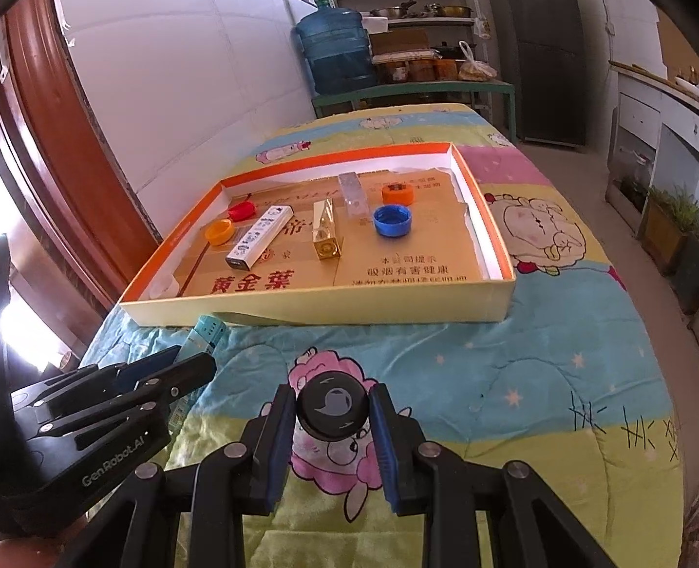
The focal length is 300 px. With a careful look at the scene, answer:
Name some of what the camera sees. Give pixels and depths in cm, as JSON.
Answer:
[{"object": "black cap", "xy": [333, 407], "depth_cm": 10.6}]

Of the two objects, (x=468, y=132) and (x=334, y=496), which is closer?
(x=334, y=496)

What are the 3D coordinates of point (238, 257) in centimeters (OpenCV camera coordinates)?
(-9.3, -2.3, 24.0)

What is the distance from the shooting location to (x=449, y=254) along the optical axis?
21.0 centimetres

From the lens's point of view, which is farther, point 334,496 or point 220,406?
point 220,406

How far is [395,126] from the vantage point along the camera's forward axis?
49.6cm

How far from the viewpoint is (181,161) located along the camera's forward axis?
41.6cm

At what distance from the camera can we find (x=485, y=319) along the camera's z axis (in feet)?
0.526

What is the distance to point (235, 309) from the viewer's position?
0.608 feet

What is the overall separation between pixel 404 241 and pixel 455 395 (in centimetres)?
12.7

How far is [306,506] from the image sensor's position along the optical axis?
10.8cm

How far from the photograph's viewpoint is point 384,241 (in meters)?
0.233

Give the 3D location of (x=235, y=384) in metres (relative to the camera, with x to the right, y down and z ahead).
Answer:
(-0.069, 0.060, 0.165)

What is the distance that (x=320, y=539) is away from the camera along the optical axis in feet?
0.312

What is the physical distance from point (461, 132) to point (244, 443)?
51.5cm

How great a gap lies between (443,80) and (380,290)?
1215 mm

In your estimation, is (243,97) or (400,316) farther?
(243,97)

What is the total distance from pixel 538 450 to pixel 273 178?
1.241 feet
